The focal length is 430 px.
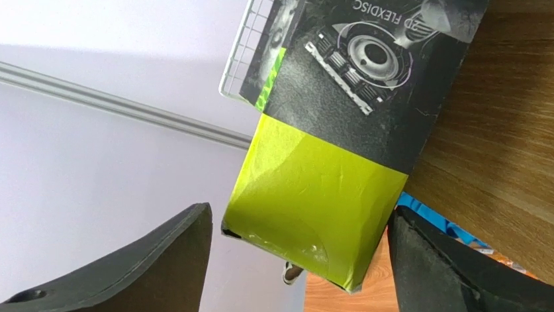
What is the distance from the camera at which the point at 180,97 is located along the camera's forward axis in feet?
3.112

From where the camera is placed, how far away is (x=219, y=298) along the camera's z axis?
1007mm

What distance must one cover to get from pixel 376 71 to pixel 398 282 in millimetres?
64

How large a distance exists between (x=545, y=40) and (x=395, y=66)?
0.077 metres

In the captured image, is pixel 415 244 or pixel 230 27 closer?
pixel 415 244

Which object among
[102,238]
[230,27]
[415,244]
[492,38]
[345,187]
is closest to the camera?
[415,244]

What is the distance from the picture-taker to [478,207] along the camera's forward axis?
16.4 cm

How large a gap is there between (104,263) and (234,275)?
0.981 metres

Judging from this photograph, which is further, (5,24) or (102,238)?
(102,238)

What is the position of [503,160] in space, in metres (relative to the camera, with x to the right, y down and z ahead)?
(0.088, 0.002, 0.160)

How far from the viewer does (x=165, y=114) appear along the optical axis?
1.022 metres

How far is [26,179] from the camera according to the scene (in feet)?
2.937

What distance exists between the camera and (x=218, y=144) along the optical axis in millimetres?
1088

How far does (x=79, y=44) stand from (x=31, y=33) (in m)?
0.085

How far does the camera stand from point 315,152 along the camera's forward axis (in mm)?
130

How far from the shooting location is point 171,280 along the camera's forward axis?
105 millimetres

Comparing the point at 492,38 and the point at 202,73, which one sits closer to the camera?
the point at 492,38

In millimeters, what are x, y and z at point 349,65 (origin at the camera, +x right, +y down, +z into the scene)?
(22, -27, 127)

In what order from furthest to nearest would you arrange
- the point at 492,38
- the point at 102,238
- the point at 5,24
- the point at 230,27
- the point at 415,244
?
the point at 102,238 > the point at 5,24 > the point at 230,27 > the point at 492,38 > the point at 415,244

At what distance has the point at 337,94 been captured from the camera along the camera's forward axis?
12.8 cm

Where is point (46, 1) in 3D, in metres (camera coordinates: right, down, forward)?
(-0.371, -0.249, 0.705)

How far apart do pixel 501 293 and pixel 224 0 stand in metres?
0.640

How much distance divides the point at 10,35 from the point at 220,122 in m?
0.454
